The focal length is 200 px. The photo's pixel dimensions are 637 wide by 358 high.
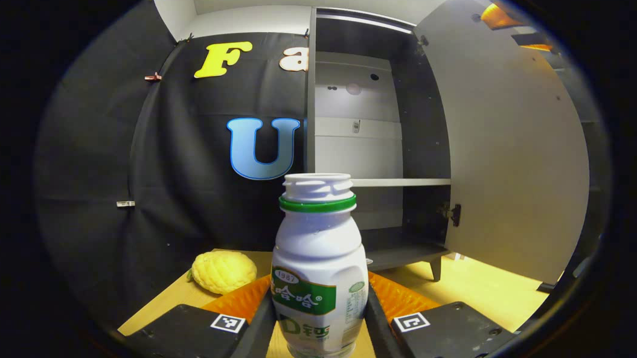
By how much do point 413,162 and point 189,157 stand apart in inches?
35.33

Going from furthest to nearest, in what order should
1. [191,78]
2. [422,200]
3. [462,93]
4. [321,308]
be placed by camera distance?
[191,78] → [422,200] → [462,93] → [321,308]

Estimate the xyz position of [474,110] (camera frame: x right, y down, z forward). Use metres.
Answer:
(0.354, -0.178, 0.304)

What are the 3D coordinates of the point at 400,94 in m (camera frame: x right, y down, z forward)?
(0.329, -0.387, 0.658)

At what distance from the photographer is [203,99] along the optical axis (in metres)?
0.72

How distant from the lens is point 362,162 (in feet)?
2.19

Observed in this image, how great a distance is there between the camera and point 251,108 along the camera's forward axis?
777 millimetres

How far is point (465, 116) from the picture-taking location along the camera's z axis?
0.34 m

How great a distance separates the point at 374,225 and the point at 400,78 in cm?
66.5

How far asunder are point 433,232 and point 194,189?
909mm

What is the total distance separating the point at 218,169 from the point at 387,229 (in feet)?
2.37

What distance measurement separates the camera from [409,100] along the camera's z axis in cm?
59.7

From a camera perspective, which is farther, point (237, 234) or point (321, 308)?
point (237, 234)

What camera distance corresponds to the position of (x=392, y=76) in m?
0.70

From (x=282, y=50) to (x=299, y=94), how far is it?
1.252 feet

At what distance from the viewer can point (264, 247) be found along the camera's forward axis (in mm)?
775

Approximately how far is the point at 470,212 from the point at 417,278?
29.3 centimetres

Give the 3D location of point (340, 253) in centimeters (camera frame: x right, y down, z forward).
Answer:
(1.0, 4.1, 8.6)

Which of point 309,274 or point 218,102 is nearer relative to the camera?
point 309,274

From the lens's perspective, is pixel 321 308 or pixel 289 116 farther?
pixel 289 116

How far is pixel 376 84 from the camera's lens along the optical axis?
27.33 inches

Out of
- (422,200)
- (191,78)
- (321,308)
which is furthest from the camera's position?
(191,78)

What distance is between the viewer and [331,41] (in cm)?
56.1
